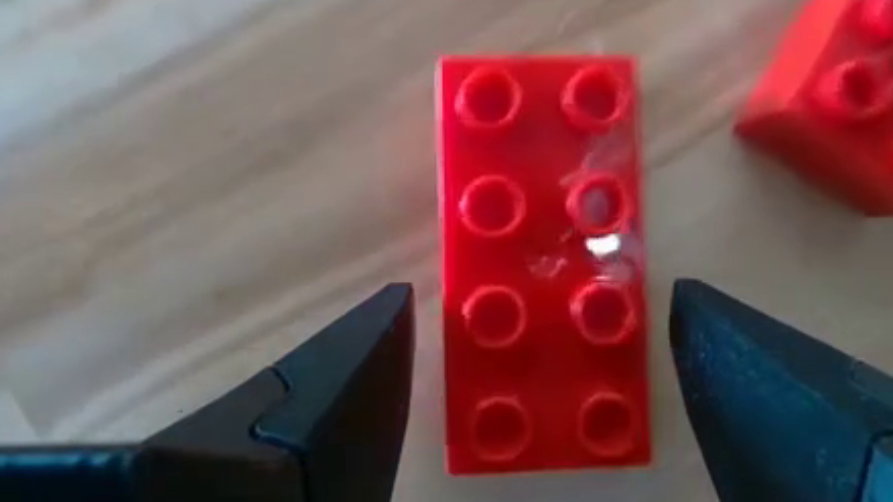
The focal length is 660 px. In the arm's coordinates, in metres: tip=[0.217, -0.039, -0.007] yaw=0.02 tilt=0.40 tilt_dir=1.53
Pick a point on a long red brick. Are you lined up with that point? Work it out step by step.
Long red brick: at (542, 261)
Where the gripper would land: (553, 307)
Offset right in the picture: about -0.002 m
Offset up in the picture: about 0.008 m
Picture right, in the arm's axes = (cos(yaw), sin(yaw)) = (cos(0.02), sin(0.02)) = (1.000, 0.020)
Picture up, in the arm's axes = (-sin(yaw), cos(yaw)) = (-0.020, 1.000)
Move = offset right * picture right + offset up * picture up = -0.002 * (1.000, 0.020) + 0.008 * (-0.020, 1.000) = (-0.002, 0.008) m
Target = tip + move = (0.217, -0.039) + (-0.002, 0.008) = (0.215, -0.031) m
Distance to move = sqrt((-0.002)^2 + 0.008^2) = 0.008 m
Lined up (within 0.02 m)? 0.008 < 0.02, so yes
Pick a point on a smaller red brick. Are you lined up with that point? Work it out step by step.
Smaller red brick: at (881, 92)
Where the gripper would land: (553, 307)
Offset right in the picture: about 0.053 m
Offset up in the picture: about 0.036 m
Picture right, in the arm's axes = (cos(yaw), sin(yaw)) = (cos(0.02), sin(0.02)) = (1.000, 0.020)
Picture up, in the arm's axes = (-sin(yaw), cos(yaw)) = (-0.020, 1.000)
Move = offset right * picture right + offset up * picture up = 0.053 * (1.000, 0.020) + 0.036 * (-0.020, 1.000) = (0.052, 0.037) m
Target = tip + move = (0.217, -0.039) + (0.052, 0.037) = (0.269, -0.002) m
Distance to move = sqrt(0.052^2 + 0.037^2) = 0.064 m
Lined up (within 0.02 m)? 0.064 >= 0.02, so no
